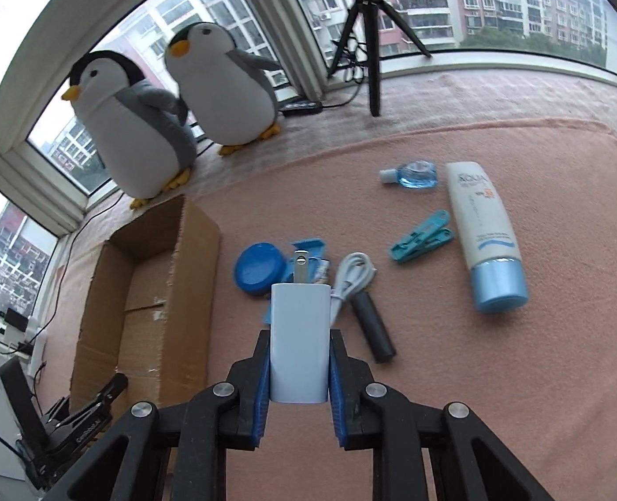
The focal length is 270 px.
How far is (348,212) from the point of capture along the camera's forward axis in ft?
0.84

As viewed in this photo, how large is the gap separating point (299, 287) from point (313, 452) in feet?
0.46

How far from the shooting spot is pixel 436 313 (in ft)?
0.59

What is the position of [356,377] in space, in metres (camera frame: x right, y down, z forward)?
(0.017, 0.043, 0.085)

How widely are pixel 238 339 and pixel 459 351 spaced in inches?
7.14

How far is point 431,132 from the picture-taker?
0.28 meters

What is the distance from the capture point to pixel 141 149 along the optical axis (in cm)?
35.2

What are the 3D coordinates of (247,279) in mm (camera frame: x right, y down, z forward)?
(-54, 26, 239)

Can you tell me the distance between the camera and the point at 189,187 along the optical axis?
0.40 meters

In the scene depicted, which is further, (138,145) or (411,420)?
(138,145)

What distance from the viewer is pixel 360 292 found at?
0.684 feet

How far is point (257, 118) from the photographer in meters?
0.35

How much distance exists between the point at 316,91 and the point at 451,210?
298 millimetres

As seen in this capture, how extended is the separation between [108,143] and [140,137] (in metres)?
0.06

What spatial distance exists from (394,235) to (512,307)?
11.6cm

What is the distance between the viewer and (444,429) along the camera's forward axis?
0.193 feet

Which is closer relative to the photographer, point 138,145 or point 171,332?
point 171,332

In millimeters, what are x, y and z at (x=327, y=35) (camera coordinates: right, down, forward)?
(35, -354, 343)

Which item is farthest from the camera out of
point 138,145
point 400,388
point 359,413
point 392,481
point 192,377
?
point 138,145

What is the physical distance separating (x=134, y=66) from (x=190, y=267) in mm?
361

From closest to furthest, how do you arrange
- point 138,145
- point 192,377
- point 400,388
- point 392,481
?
1. point 392,481
2. point 400,388
3. point 192,377
4. point 138,145

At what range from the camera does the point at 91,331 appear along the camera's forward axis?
0.24 meters

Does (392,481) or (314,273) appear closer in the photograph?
(392,481)
